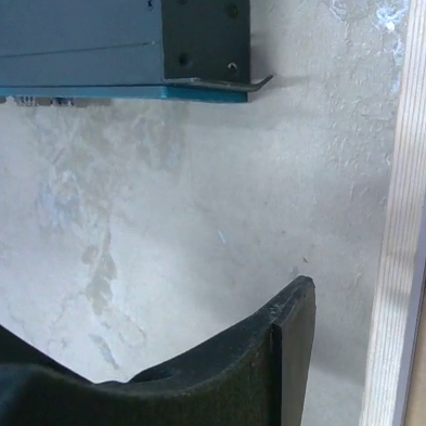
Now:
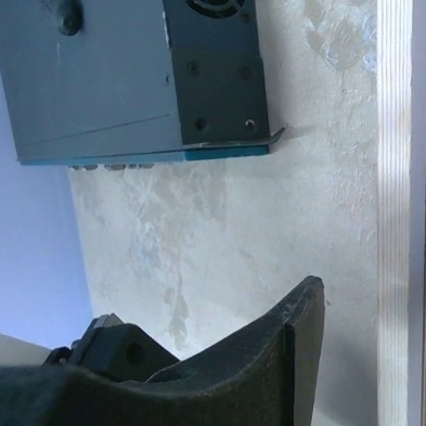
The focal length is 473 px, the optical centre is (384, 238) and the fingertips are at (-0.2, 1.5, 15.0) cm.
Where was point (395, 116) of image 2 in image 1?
[424, 69]
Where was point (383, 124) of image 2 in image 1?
[408, 76]
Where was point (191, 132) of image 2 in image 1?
[173, 66]
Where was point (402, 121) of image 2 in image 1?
out of view
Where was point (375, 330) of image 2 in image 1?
[361, 291]
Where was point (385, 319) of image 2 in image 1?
[381, 281]
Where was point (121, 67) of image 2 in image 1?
out of view
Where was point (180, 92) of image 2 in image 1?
[166, 20]
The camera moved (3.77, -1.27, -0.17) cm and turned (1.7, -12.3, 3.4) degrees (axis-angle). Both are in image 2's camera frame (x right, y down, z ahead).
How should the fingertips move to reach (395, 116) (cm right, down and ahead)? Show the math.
Match in image 1: (424, 69)
Lens distortion: small
Corrected for the turn = (424, 69) rotated by (-1.7, 12.3, -3.4) degrees = (519, 73)
Parallax in x = 519 - 395 = 124 px
Pixels from centre = 519 - 384 = 135 px
Depth = (focal length × move right - pixels from centre × move ahead) / parallax = (473 × 3.77 - 135 × (-0.17)) / 124 = (1783.21 - (-22.95)) / 124 = 1806.16 / 124 = 14.6 cm
Right of the camera = (x - centre x) × depth / focal length = (395 - 384) × 14.6 / 473 = 0.3 cm
Down from the camera = (y - centre y) × depth / focal length = (116 - 238) × 14.6 / 473 = -3.8 cm
From the fingertips = (right, down, depth) - fingertips = (0.3, -3.8, 14.6) - (-0.2, 1.5, 15.0) = (0.5, -5.3, -0.4) cm
Between the fingers? no
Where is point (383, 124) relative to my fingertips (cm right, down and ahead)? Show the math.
Match in image 1: (408, 76)
Lens distortion: small
Corrected for the turn = (408, 76) rotated by (-1.7, 12.3, -3.4) degrees = (502, 82)
Parallax in x = 502 - 383 = 119 px
Pixels from centre = 502 - 384 = 118 px
Depth = (focal length × move right - pixels from centre × move ahead) / parallax = (473 × 3.77 - 118 × (-0.17)) / 119 = (1783.21 - (-20.06)) / 119 = 1803.27 / 119 = 15.2 cm
Right of the camera = (x - centre x) × depth / focal length = (383 - 384) × 15.2 / 473 = 0.0 cm
Down from the camera = (y - centre y) × depth / focal length = (124 - 238) × 15.2 / 473 = -3.7 cm
From the fingertips = (right, down, depth) - fingertips = (0.0, -3.7, 15.2) - (-0.2, 1.5, 15.0) = (0.2, -5.2, 0.2) cm
Between the fingers? no
